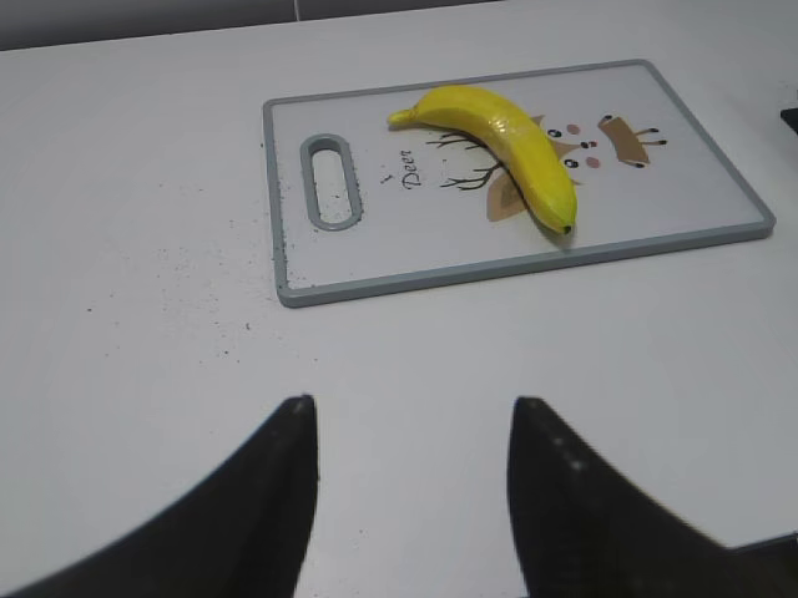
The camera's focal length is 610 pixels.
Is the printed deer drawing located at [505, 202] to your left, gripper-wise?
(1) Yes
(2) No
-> (2)
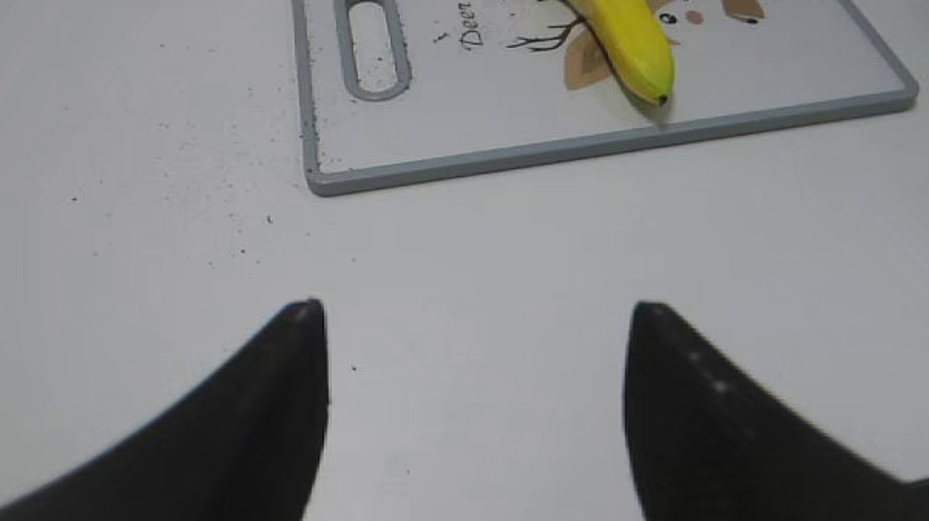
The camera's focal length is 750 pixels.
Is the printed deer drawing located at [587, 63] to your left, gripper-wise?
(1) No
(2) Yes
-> (1)
